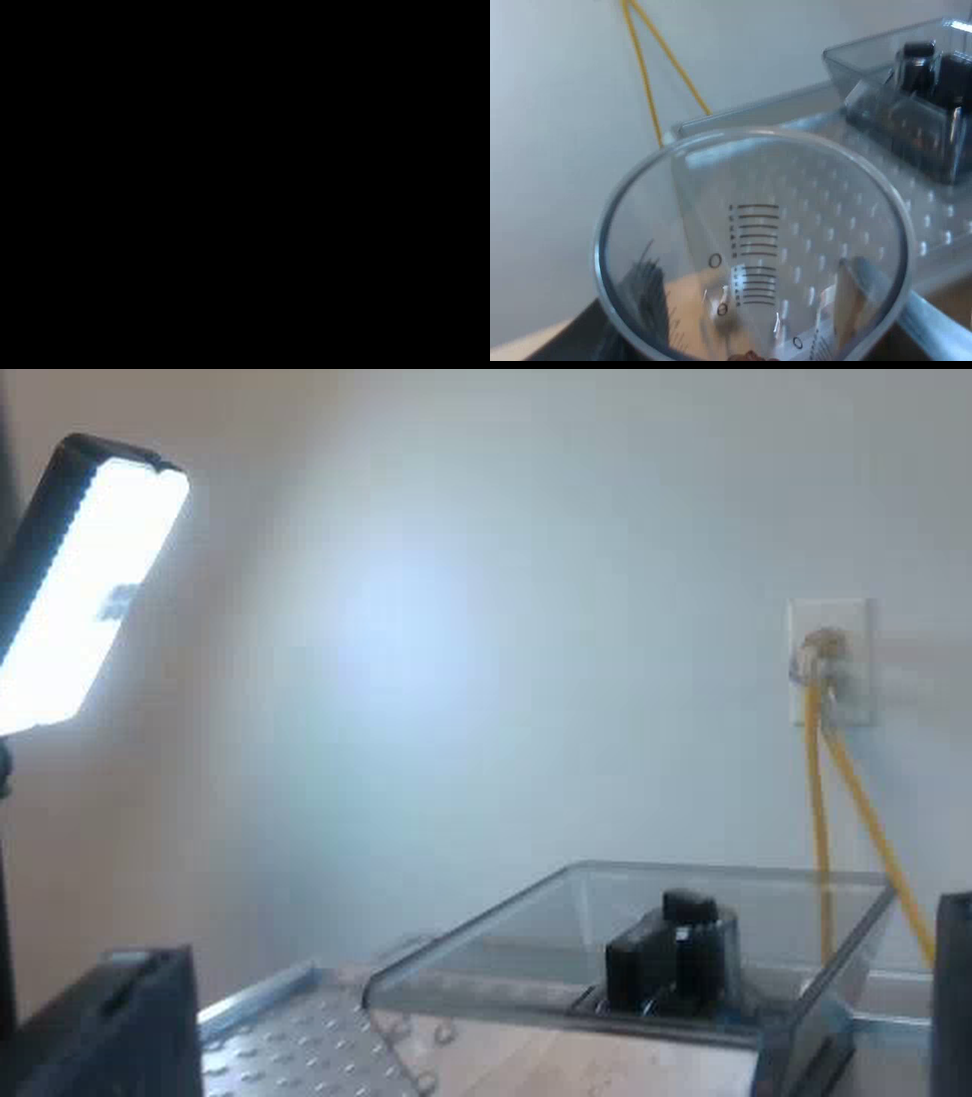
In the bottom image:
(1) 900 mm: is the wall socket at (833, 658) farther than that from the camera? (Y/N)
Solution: Y
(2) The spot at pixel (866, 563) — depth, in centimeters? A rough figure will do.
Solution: It's about 114 cm away.
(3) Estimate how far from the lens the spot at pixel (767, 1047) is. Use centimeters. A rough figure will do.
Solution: 32 cm.
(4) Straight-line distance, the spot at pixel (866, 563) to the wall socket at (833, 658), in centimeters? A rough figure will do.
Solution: It comes to 9 cm.
